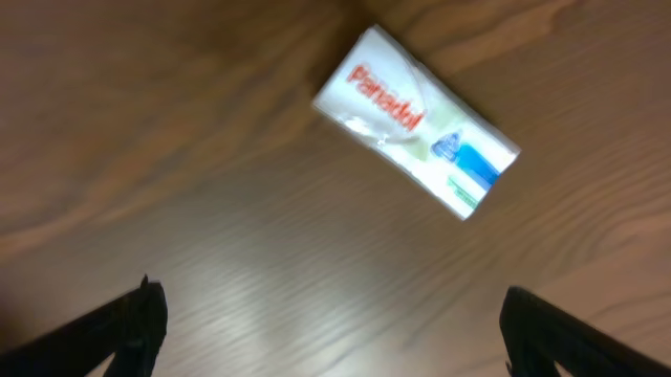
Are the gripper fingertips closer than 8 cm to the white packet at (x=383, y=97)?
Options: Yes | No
No
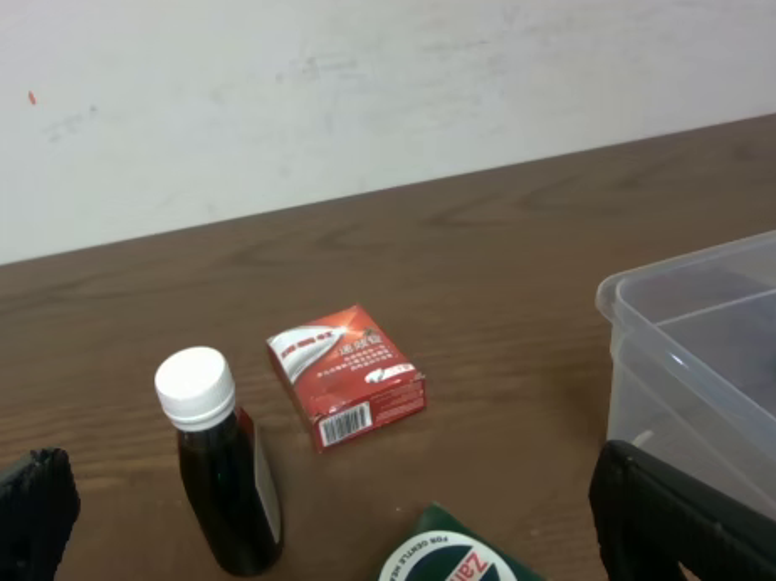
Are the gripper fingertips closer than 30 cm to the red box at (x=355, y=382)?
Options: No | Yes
Yes
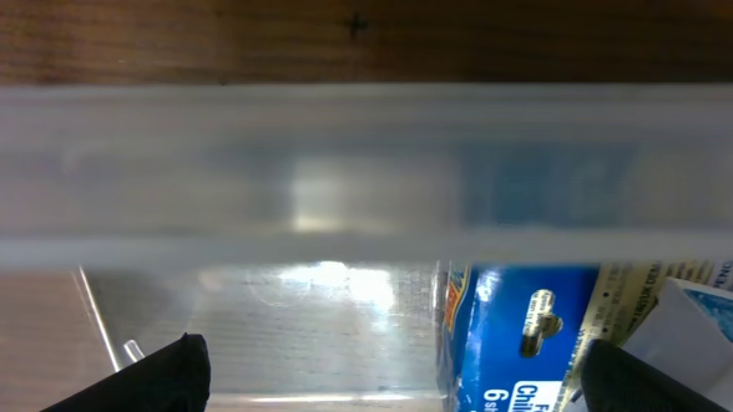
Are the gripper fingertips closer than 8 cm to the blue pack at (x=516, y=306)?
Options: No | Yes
Yes
